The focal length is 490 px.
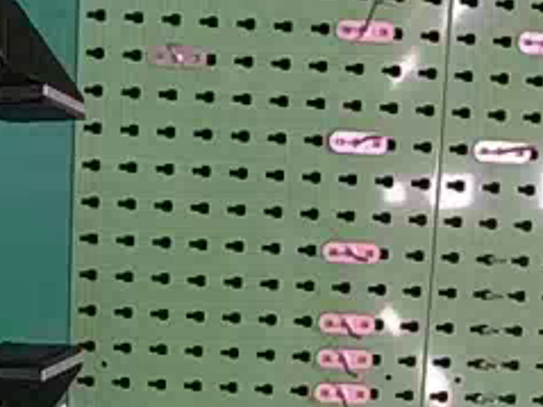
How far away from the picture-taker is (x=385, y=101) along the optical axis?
693mm

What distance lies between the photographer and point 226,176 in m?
0.700

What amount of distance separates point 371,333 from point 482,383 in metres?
0.184

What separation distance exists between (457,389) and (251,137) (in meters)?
0.477

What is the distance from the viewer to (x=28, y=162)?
68.2 cm

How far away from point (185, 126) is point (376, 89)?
27.3 centimetres

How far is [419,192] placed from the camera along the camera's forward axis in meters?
0.694

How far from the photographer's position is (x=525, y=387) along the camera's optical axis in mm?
696

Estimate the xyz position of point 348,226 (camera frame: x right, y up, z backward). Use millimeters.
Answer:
(111, -33, -698)

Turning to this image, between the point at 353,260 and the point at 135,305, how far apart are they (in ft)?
1.050

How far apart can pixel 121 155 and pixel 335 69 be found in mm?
323

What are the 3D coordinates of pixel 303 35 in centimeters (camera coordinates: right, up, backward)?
(4.5, 23.4, -69.5)

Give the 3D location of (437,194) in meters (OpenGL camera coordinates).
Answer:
(0.238, 0.013, -0.695)

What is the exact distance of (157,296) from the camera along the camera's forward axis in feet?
2.314

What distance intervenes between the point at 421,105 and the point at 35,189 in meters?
0.548

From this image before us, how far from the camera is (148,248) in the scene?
705 mm

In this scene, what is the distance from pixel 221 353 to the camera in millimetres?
711

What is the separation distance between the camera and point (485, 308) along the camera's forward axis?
695mm
